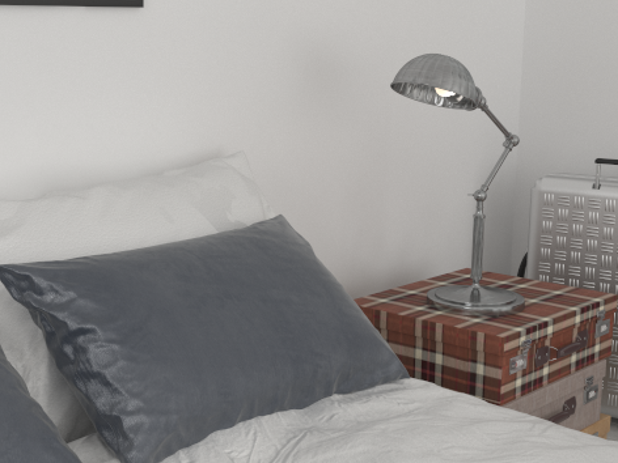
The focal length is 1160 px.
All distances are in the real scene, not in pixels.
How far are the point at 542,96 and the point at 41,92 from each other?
85.9 inches

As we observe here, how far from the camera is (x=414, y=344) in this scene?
314cm

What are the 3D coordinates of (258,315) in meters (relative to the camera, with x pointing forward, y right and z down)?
(2.33, -0.10, 0.17)

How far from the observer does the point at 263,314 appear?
2.34m

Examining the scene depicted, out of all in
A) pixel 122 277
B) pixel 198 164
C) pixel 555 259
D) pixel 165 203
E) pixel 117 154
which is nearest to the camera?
pixel 122 277

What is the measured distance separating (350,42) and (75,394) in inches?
65.9

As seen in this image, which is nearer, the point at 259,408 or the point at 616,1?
the point at 259,408

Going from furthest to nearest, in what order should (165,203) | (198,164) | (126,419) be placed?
(198,164), (165,203), (126,419)

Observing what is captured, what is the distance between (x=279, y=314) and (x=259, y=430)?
0.26m

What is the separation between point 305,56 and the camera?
331 centimetres

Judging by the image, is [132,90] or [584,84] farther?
[584,84]

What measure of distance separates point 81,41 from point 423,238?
1.61 m

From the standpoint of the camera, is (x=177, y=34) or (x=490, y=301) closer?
(x=177, y=34)

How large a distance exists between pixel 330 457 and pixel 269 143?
1.31 m

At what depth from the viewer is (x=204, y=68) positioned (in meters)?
3.01

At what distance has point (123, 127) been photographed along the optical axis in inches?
111

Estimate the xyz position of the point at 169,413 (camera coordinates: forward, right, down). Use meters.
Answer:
(2.07, -0.25, 0.33)

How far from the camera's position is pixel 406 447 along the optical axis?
6.93ft

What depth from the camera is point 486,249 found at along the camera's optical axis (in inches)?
167

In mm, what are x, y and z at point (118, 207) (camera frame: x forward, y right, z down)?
(2472, -409, -52)

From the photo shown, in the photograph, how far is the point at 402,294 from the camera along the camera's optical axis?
11.1 ft

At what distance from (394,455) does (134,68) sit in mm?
1230

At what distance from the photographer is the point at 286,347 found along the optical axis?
2328 mm
